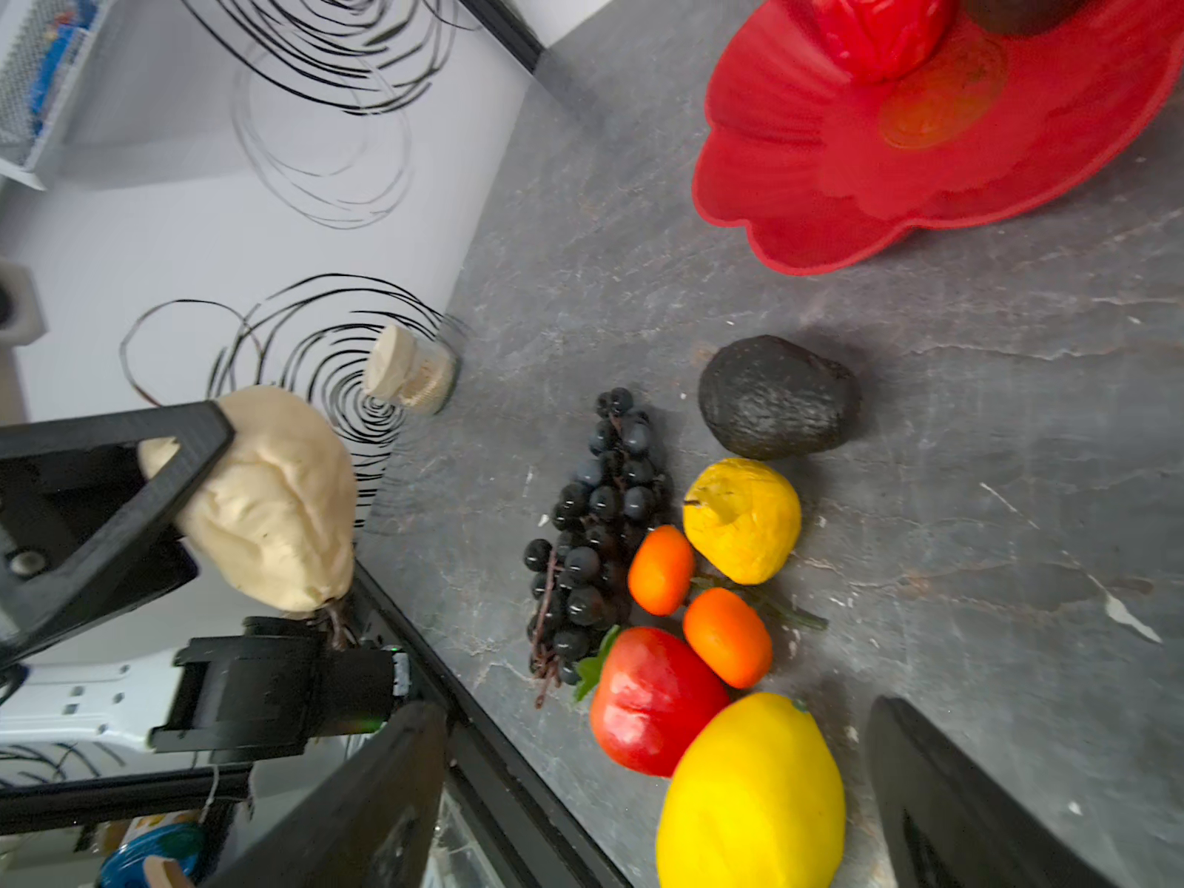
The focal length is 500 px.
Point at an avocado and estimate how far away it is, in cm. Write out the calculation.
Position in the image: (781, 399)
Edge pixels: (703, 371), (847, 435)
Span in pixels = √((847 − 703)² + (435 − 371)²) = 158 px
Actual span ≈ 7.2 cm
Depth = focal length × actual span / span in pixels = 500 × 7.2 / 158 = 22.8 cm
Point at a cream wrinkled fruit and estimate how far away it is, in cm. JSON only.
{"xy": [267, 516], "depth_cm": 18.4}
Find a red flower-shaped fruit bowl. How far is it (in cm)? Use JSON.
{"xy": [835, 164], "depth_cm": 29.7}
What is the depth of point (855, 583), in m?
0.22
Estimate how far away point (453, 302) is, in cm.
65.8
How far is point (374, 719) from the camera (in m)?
0.41
